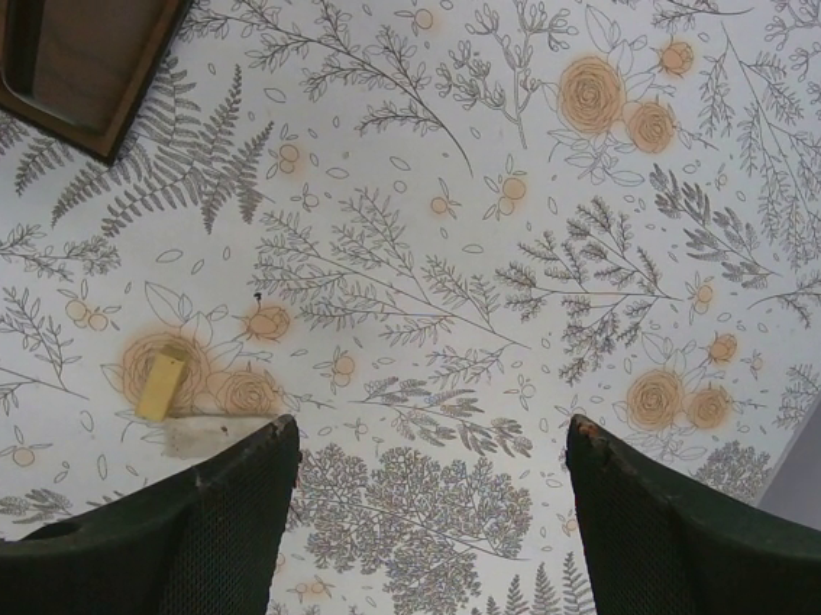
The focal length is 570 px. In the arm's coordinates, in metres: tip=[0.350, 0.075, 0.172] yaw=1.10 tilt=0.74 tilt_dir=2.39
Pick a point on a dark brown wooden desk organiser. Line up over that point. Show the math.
Dark brown wooden desk organiser: pixel (64, 64)
Going straight down, the gripper lands at: (363, 342)
Error right in the picture ≈ -0.105 m
Error up in the picture ≈ 0.107 m
Picture right, in the arm's axes = (cos(yaw), sin(yaw)) = (cos(1.10), sin(1.10)) = (0.454, 0.891)
Picture up, in the arm's axes = (-sin(yaw), cos(yaw)) = (-0.891, 0.454)
Move = error right · picture right + error up · picture up = -0.105 · (0.454, 0.891) + 0.107 · (-0.891, 0.454) = (-0.143, -0.045) m
Target = tip + move = (0.350, 0.075) + (-0.143, -0.045) = (0.207, 0.030) m
Distance to move = √((-0.143)² + (-0.045)²) = 0.150 m
Already lined up (within 0.02 m)? 0.150 ≥ 0.02, so no
